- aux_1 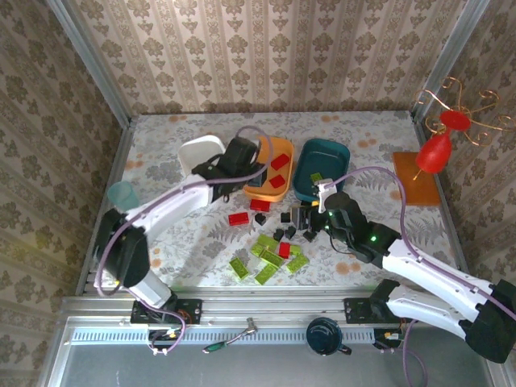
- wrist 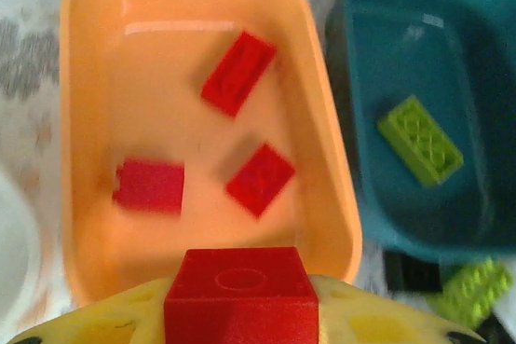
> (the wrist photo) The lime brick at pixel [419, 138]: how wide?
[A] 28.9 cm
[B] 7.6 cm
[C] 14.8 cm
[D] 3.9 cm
[D] 3.9 cm
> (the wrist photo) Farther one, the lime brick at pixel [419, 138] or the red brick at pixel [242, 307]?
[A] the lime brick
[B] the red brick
[A] the lime brick
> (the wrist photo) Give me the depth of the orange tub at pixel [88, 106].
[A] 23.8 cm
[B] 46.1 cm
[A] 23.8 cm
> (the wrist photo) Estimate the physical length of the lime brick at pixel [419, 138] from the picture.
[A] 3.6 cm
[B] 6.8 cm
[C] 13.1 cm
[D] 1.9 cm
[B] 6.8 cm
